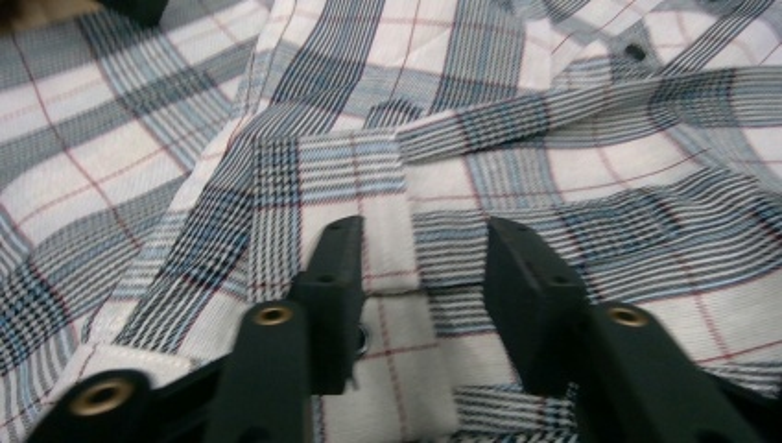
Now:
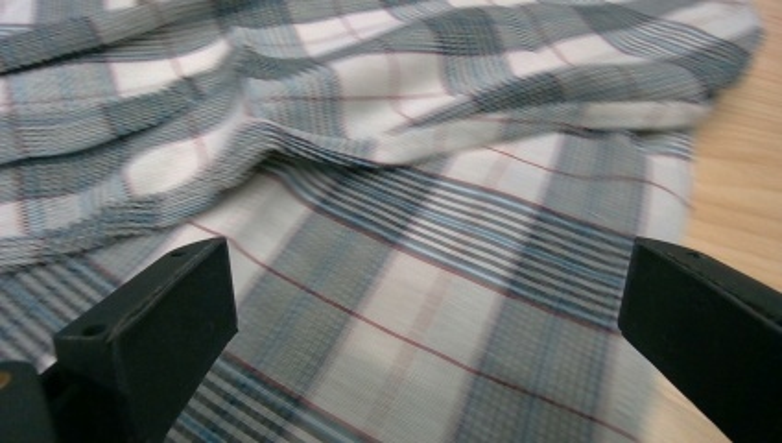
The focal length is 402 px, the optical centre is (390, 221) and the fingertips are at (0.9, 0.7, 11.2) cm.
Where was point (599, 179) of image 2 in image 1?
out of view
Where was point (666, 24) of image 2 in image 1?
out of view
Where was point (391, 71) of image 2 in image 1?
out of view
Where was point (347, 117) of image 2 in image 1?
out of view
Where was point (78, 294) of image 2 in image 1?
out of view
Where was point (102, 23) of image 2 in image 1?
[556, 103]
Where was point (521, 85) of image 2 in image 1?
out of view
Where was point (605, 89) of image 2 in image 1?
out of view
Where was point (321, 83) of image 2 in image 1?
out of view
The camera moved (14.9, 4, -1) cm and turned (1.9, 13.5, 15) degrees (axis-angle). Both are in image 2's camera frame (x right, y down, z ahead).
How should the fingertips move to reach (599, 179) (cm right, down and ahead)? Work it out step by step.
Match in image 1: out of view, so can't triangulate
Estimated depth ~ 15.6 cm
Right of the camera = (x - centre x) * depth / focal length = (599 - 390) * 15.6 / 402 = 8.1 cm
Down from the camera = (y - centre y) * depth / focal length = (179 - 221) * 15.6 / 402 = -1.6 cm
Offset = (right, down, depth) - fingertips = (8.1, -1.6, 15.6) - (0.9, 0.7, 11.2) = (7.2, -2.3, 4.4) cm
Would the fingertips close on that exact spot? no
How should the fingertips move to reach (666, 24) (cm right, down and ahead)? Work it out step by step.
Match in image 1: out of view, so can't triangulate
Estimated depth ~ 18.8 cm
Right of the camera ~ 13.1 cm
Down from the camera ~ -9.3 cm
Offset = (right, down, depth) - fingertips = (13.1, -9.3, 18.8) - (0.9, 0.7, 11.2) = (12.2, -10.0, 7.6) cm
Would the fingertips close on that exact spot? no
